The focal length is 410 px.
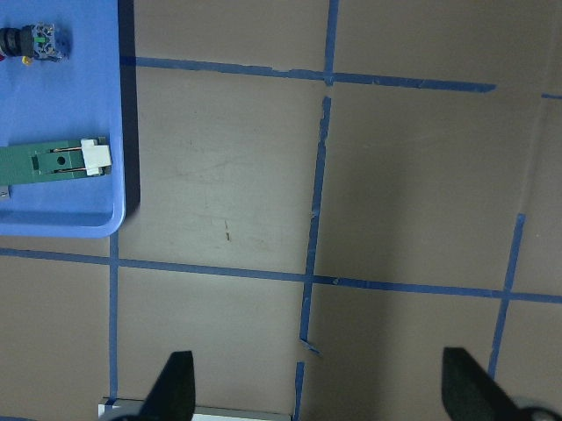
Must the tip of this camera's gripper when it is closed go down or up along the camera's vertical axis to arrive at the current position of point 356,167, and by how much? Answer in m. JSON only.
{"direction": "up", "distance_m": 0.110}

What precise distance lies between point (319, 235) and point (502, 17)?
1.020 ft

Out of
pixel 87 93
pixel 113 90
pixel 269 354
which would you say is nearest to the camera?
pixel 113 90

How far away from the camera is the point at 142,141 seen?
475 mm

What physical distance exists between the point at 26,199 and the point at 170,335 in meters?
0.241

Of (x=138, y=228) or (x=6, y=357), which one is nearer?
(x=138, y=228)

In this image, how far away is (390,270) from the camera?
0.495 metres

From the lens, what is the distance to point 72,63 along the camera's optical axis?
0.461m

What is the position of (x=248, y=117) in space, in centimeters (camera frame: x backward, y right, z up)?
(-46.6, -3.9, 10.8)

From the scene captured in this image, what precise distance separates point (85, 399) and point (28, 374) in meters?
0.082

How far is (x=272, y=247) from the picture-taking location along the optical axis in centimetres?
49.4

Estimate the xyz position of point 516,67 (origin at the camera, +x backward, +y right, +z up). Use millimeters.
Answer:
(-446, 256, 160)

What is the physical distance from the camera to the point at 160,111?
468 millimetres

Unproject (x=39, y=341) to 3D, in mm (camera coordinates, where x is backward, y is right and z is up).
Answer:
(-527, -316, -168)

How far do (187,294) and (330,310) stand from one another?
17.9cm

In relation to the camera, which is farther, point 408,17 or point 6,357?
point 6,357

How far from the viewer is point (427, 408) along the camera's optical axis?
0.528 m

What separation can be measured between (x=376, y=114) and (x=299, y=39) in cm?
11.9

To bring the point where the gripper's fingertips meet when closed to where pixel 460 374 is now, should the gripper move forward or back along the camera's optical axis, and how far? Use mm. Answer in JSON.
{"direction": "back", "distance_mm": 31}

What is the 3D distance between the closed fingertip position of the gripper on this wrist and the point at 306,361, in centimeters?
38.5

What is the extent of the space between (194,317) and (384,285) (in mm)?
240

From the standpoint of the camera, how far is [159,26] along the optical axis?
0.451 m

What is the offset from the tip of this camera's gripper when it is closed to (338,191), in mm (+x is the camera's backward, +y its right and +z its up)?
(-318, 52, 82)

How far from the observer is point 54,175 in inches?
17.39

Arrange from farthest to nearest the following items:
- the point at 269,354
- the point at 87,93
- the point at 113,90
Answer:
the point at 269,354 > the point at 87,93 > the point at 113,90

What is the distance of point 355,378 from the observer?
20.59 inches

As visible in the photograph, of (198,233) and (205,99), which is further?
(198,233)
